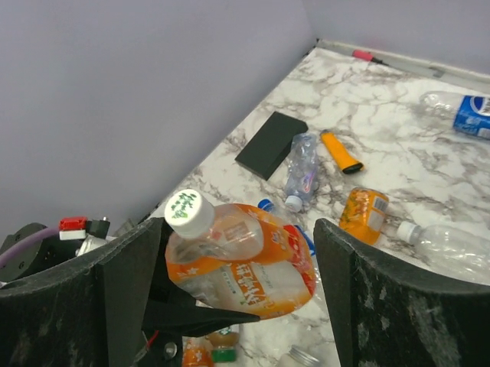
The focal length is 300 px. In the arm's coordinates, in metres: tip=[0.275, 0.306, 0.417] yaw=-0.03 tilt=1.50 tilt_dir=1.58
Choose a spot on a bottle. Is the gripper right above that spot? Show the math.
Bottle: pixel (300, 187)
Going straight down, the gripper lands at: (359, 338)
Offset right in the picture ≈ -0.050 m
Offset up in the picture ≈ 0.264 m
Picture right, in the arm's axes = (cos(yaw), sin(yaw)) = (cos(-0.03), sin(-0.03)) = (1.000, -0.030)
Picture up, in the arm's axes = (-sin(yaw), cos(yaw)) = (0.030, 1.000)
Move = offset right × picture right + offset up × picture up = -0.050 × (1.000, -0.030) + 0.264 × (0.030, 1.000) = (-0.042, 0.266) m
New position = tip + move = (0.275, 0.306) + (-0.042, 0.266) = (0.233, 0.572) m
Distance to move = √((-0.042)² + 0.266²) = 0.269 m
Lined up (within 0.02 m)? 0.269 ≥ 0.02, so no
